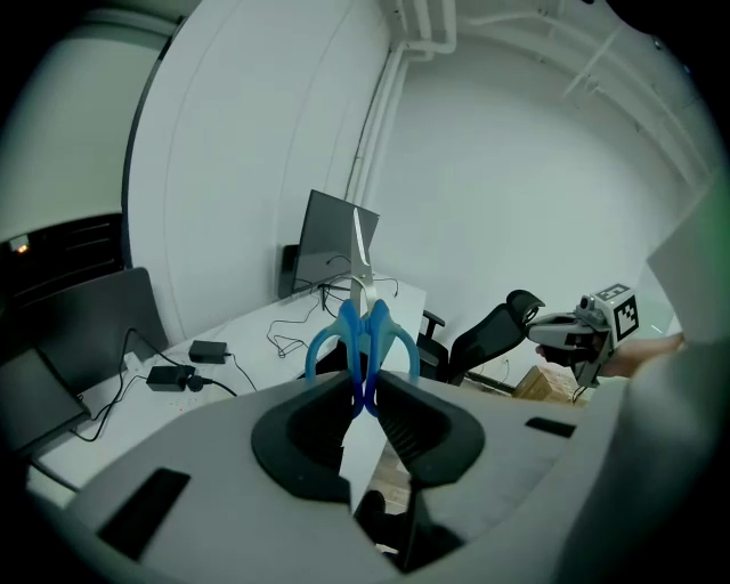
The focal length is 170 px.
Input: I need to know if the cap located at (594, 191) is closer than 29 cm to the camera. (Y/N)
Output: I can't spot any cap.
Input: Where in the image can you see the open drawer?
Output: I can't see the open drawer here.
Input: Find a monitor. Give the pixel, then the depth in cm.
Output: (331, 245), 69.7 cm
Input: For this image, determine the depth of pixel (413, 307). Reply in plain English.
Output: The estimated depth of pixel (413, 307) from the camera is 104.5 cm.
